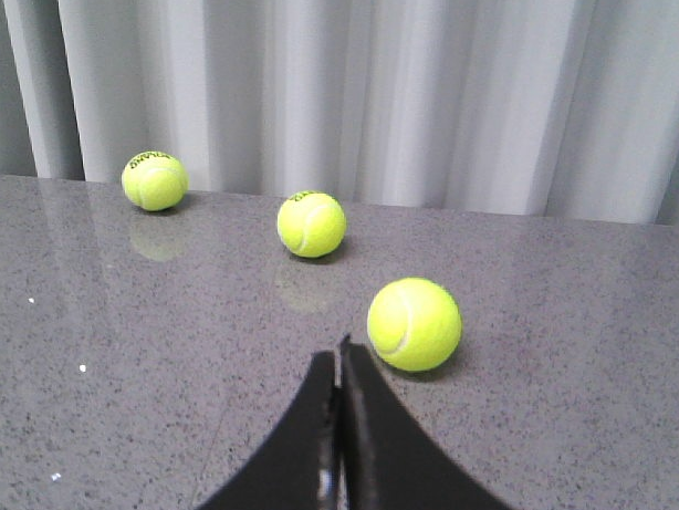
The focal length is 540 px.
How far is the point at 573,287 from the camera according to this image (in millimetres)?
529

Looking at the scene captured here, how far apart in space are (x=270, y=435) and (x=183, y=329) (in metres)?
0.368

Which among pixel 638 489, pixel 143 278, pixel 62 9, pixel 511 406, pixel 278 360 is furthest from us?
pixel 62 9

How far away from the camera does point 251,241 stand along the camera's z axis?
1.872 feet

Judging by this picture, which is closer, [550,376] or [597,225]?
[550,376]

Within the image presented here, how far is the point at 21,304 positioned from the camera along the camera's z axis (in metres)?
0.446

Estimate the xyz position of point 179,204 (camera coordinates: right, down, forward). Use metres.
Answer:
(-0.189, -0.060, 0.641)

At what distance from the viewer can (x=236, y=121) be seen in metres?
0.661

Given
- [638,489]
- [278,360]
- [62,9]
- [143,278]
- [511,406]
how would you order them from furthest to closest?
[62,9]
[143,278]
[278,360]
[511,406]
[638,489]

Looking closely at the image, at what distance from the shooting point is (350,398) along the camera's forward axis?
0.301ft

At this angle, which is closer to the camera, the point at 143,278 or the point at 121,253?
the point at 143,278

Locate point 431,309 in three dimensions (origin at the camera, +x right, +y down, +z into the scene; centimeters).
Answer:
(6.4, 3.7, 37.8)

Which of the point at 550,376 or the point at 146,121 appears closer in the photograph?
the point at 550,376

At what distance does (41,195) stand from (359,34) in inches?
16.37

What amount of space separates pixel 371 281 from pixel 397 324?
141mm

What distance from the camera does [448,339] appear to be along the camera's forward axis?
381mm

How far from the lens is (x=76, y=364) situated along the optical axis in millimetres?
387

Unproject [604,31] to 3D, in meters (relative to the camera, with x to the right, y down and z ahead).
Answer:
(0.296, -0.250, 0.612)

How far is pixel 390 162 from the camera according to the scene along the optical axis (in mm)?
677

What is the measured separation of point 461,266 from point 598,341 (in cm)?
14.5

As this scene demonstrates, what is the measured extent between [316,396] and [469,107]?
0.622 metres

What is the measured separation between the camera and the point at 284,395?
1.223 feet

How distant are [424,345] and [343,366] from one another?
0.279 meters
